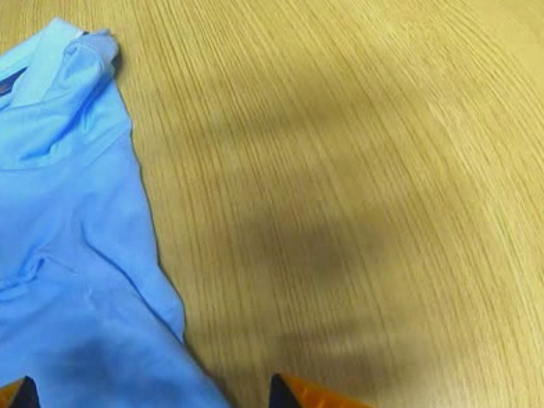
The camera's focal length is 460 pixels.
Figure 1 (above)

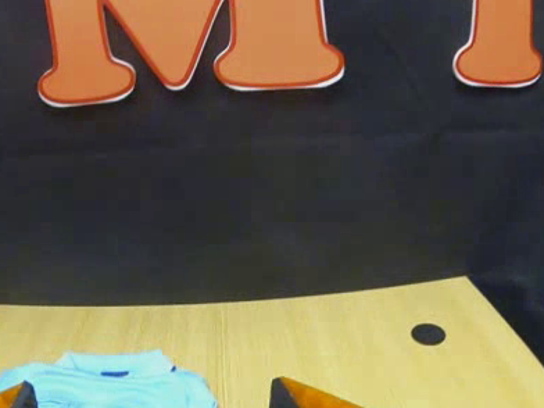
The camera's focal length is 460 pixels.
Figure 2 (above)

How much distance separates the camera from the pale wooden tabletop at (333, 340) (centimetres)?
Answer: 64.1 centimetres
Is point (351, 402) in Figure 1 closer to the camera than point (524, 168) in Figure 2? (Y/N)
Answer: Y
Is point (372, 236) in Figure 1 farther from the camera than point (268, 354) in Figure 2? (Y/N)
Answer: N
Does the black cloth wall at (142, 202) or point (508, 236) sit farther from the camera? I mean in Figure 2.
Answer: Point (508, 236)
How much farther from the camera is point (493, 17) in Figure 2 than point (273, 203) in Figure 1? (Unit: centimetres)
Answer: 26.7 centimetres
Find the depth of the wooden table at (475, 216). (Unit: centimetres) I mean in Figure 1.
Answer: 22.9 centimetres
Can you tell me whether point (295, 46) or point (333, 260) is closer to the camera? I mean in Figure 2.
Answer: Point (295, 46)
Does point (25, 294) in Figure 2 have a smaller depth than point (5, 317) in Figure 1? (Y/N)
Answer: N
